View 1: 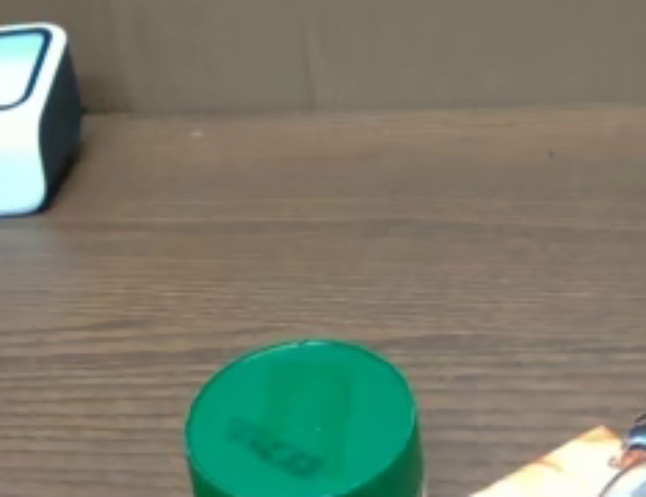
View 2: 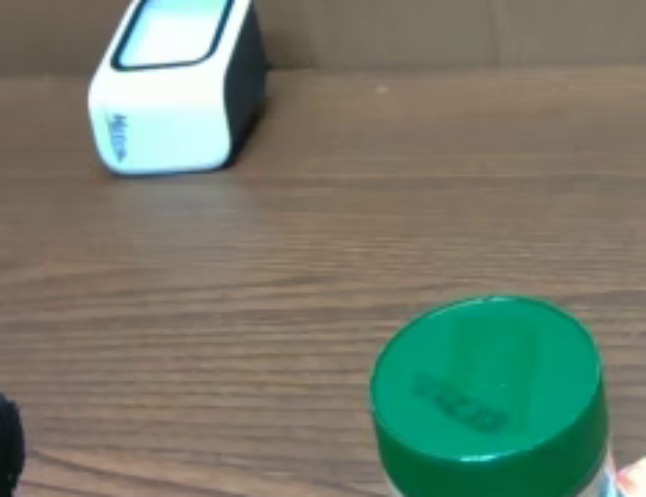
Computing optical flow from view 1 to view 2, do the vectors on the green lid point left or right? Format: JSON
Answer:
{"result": "right"}
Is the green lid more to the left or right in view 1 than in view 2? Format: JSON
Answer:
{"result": "left"}
